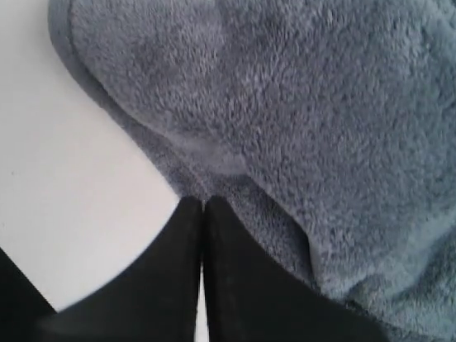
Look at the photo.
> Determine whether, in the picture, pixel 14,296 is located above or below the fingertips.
below
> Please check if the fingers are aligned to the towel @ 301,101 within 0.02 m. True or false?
false
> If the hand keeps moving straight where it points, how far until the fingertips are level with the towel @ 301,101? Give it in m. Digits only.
0.055
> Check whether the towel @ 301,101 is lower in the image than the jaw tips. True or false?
false
